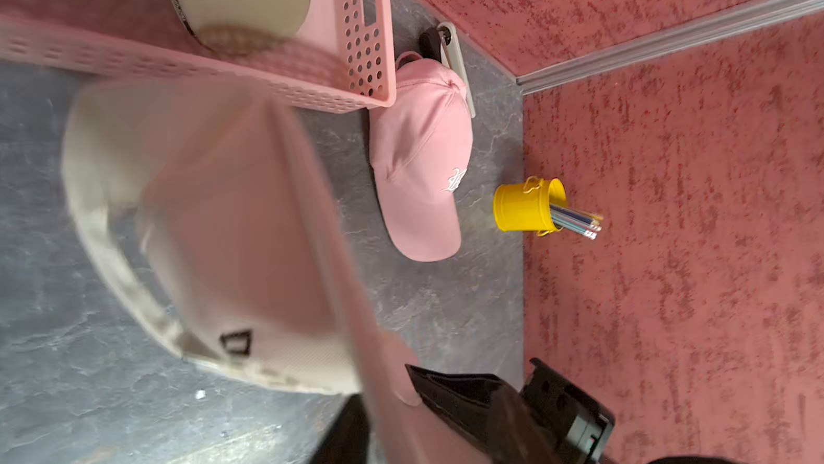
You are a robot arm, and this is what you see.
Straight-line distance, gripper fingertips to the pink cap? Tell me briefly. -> Approximately 36.5 cm.
